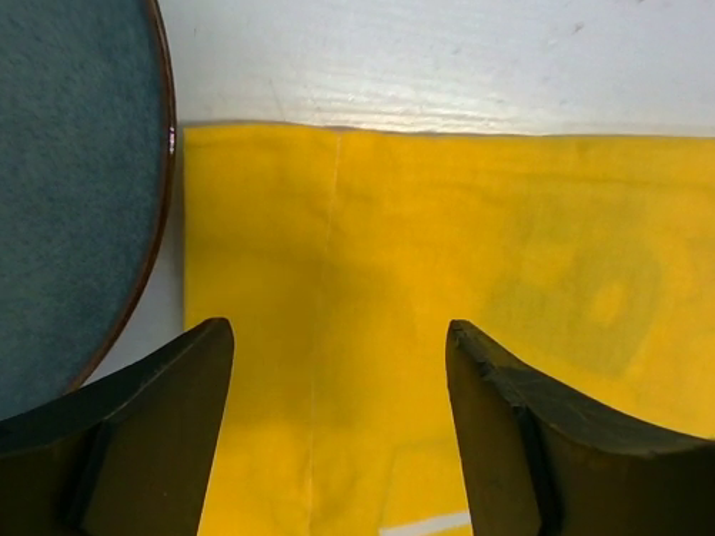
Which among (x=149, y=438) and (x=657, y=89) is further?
(x=657, y=89)

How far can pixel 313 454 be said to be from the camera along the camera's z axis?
0.20 meters

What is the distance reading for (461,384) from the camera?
0.430ft

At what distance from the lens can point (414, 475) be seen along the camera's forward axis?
0.677 ft

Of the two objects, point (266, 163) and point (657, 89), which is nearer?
point (266, 163)

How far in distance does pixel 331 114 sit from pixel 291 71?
0.056 ft

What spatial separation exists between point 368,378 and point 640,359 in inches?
4.31

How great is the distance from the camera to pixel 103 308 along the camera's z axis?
0.15m

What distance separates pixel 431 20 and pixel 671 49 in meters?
0.09

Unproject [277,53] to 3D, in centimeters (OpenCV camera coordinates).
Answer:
(-2.3, -6.3, 16.3)

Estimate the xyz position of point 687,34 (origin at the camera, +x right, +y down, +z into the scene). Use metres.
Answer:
(0.115, -0.081, 0.192)

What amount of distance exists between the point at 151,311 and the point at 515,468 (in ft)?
0.41

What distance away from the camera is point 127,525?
0.09m

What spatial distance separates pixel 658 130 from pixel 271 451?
17.9 cm

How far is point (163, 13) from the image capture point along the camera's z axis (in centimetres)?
15.3

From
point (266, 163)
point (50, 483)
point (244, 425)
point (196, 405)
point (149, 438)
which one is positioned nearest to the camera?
point (50, 483)

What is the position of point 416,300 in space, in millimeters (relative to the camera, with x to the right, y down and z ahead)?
(20, 11, 189)

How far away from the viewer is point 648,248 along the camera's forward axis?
0.20 metres

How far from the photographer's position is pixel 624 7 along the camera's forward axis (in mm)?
184

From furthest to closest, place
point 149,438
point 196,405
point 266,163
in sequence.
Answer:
point 266,163, point 196,405, point 149,438

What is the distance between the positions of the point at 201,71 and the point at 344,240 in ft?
0.21

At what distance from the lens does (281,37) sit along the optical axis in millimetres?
162

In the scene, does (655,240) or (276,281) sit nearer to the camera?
(276,281)
